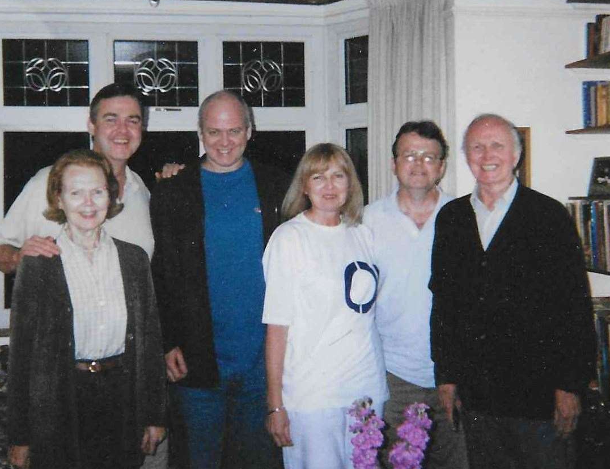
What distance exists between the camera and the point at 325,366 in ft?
6.21

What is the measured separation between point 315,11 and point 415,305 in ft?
8.41

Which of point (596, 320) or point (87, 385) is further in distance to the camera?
point (596, 320)

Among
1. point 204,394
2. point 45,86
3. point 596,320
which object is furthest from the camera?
point 45,86

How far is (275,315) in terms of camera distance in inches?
76.3

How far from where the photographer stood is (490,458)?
206 cm

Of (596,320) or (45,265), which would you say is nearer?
(45,265)

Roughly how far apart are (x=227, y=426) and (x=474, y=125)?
1345 millimetres

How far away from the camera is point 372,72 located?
3697mm

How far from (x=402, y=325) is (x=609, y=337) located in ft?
3.55

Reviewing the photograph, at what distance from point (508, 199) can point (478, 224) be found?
0.12 metres

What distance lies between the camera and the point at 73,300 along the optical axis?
1.79 meters

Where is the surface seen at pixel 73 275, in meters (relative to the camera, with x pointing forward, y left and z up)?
(1.81, 0.66, -0.12)

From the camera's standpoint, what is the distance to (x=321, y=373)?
189cm

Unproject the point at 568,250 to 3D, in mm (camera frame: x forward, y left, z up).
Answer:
(1992, -809, -49)

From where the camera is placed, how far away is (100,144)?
7.42 ft

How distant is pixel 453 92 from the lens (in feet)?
10.6

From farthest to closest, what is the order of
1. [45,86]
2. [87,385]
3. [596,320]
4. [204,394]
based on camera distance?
1. [45,86]
2. [596,320]
3. [204,394]
4. [87,385]

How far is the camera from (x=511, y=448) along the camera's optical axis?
6.67 ft

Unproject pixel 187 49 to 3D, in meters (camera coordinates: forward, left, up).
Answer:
(4.12, 0.76, 1.19)

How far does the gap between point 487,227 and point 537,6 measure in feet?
5.63

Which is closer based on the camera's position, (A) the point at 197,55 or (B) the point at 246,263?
(B) the point at 246,263

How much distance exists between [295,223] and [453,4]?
70.9 inches
